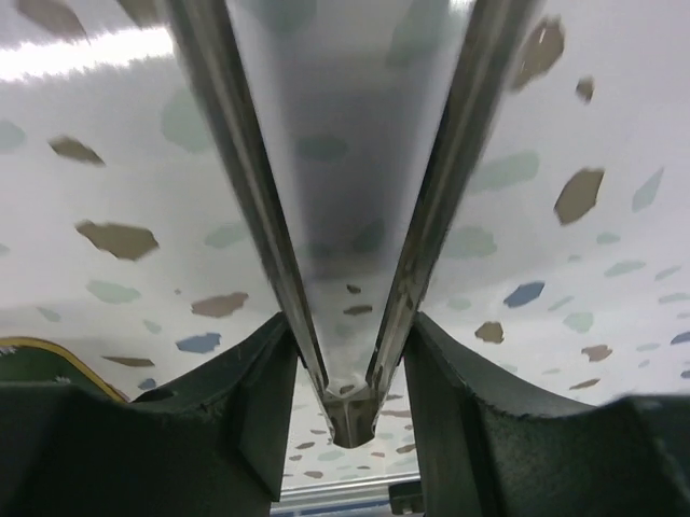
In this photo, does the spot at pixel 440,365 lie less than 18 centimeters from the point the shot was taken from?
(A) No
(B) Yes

(B) Yes

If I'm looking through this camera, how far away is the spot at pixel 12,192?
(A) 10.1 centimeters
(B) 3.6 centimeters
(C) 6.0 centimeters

(A) 10.1 centimeters

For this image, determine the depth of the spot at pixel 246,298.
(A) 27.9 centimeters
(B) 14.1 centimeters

(B) 14.1 centimeters

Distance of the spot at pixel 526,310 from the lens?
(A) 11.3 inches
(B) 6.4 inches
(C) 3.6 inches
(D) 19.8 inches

(B) 6.4 inches

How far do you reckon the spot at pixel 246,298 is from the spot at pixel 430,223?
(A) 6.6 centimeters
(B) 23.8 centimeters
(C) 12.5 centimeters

(A) 6.6 centimeters

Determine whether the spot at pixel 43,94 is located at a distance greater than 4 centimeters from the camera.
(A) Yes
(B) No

(A) Yes

